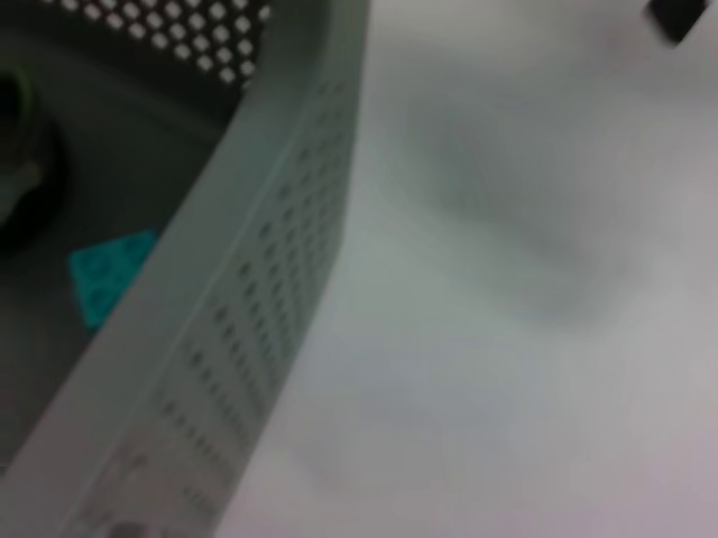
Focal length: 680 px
real distance pixel (349,218) to the bin wall at (258,279): 129 millimeters.
distant one of the bin wall at (258,279), pixel (362,260): Pixel (362,260).
3D dist pixel (402,268) to pixel (634,202): 103 millimeters.
